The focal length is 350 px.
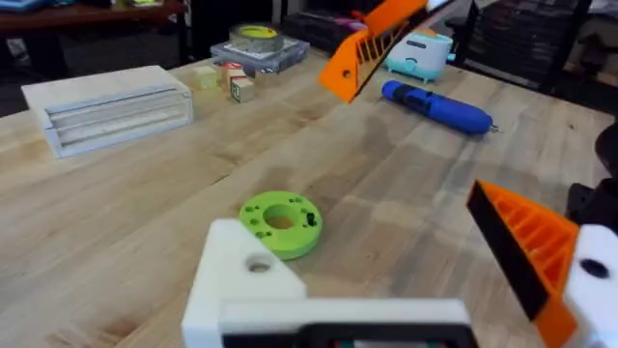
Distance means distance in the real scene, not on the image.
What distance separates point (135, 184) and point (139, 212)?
51 mm

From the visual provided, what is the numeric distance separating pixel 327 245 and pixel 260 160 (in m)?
0.165

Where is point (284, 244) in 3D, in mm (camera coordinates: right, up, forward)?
(-21, -65, 344)

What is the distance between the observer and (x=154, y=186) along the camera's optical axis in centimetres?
41.6

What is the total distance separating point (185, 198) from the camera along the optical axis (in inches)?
15.98

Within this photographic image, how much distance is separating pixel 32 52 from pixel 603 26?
2.283 metres

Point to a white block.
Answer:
(245, 280)

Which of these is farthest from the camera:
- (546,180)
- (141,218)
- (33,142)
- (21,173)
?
(546,180)

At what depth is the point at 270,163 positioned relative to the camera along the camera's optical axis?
1.571 ft

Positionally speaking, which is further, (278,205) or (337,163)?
(337,163)

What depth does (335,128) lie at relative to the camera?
0.578m

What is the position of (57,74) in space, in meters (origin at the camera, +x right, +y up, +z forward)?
(-0.929, 0.383, 1.311)

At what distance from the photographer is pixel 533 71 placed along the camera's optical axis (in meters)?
1.513

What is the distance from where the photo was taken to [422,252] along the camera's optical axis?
0.382 metres

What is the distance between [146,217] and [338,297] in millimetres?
218

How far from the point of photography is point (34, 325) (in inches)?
10.80

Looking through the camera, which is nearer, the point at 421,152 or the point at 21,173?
the point at 21,173

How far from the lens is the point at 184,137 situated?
1.651ft
